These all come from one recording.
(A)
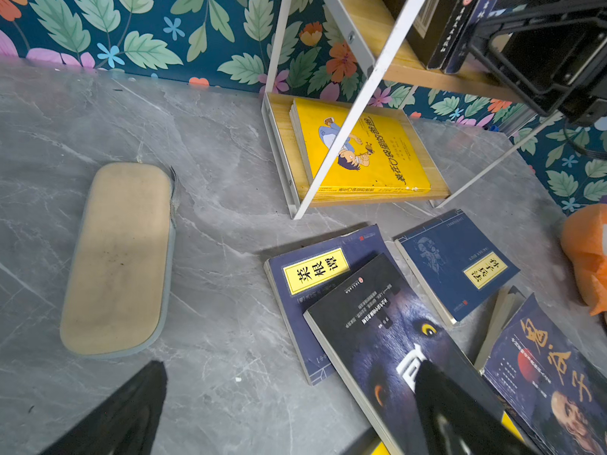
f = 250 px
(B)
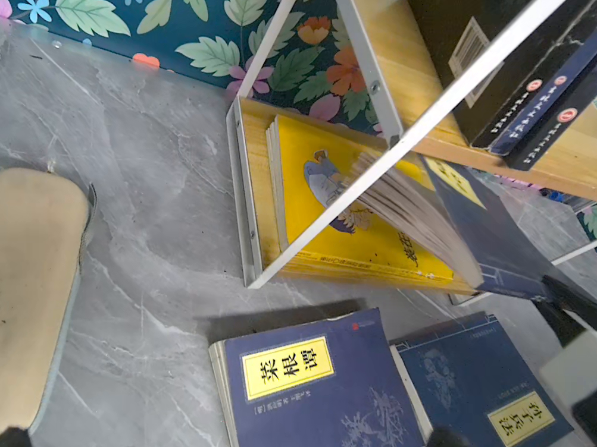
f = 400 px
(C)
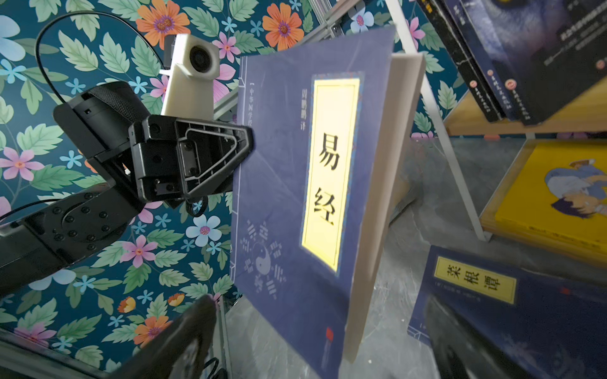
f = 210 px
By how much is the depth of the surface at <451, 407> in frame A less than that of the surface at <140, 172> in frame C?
10.2 centimetres
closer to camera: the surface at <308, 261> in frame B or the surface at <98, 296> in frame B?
The surface at <98, 296> in frame B
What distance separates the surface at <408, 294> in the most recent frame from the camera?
35.0 centimetres
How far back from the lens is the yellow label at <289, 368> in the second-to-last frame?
33.6 centimetres
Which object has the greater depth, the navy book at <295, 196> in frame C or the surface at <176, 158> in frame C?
The surface at <176, 158> in frame C
